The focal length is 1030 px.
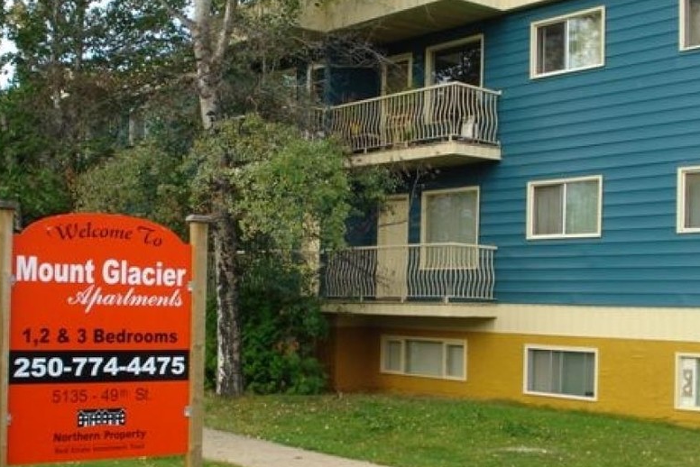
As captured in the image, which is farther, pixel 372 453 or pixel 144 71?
pixel 144 71

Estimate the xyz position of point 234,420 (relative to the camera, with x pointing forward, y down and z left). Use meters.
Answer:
(14.87, 2.70, 1.66)

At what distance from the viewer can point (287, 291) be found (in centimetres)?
1884

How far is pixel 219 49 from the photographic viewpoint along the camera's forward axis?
1729 centimetres

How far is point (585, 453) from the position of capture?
12.3 m

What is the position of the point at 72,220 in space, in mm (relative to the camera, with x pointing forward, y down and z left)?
(5878, -73, 1563)

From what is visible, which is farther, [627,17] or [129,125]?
[129,125]

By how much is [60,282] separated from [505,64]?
14.3m

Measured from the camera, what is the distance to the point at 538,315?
18.1 meters

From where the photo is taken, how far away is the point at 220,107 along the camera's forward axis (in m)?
18.0

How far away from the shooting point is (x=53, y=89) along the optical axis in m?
22.6

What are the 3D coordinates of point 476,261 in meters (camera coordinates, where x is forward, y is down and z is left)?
(18.75, 0.52, -2.30)

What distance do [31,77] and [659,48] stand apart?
545 inches

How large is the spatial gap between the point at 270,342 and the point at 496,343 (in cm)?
419

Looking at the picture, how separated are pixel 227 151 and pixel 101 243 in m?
10.6

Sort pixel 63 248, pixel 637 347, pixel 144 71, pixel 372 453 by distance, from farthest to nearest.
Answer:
pixel 144 71
pixel 637 347
pixel 372 453
pixel 63 248

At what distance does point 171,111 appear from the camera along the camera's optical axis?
60.9 feet

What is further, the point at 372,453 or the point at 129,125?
the point at 129,125

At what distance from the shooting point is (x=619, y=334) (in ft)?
54.6

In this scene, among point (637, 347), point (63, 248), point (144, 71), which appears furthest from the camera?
point (144, 71)

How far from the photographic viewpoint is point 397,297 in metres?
19.5

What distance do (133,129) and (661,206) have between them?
11.6 m

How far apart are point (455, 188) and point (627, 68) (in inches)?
167
